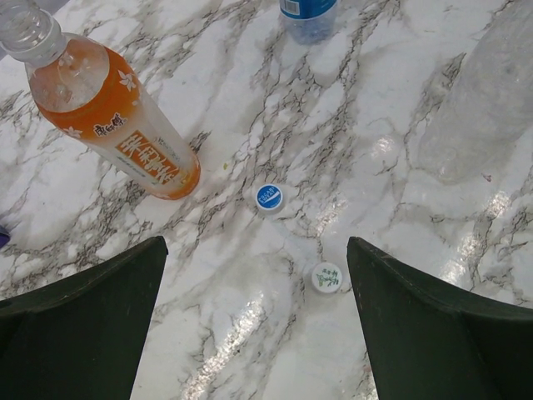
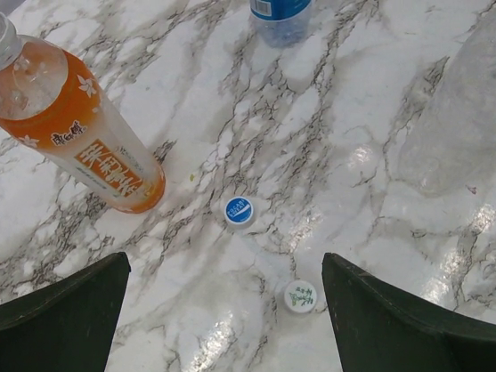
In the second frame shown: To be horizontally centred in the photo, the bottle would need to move right.
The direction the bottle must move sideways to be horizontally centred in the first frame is right.
